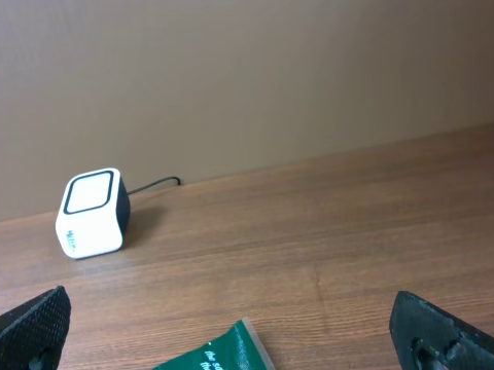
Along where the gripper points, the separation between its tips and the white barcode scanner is 34.3 cm.
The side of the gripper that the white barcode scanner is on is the left.
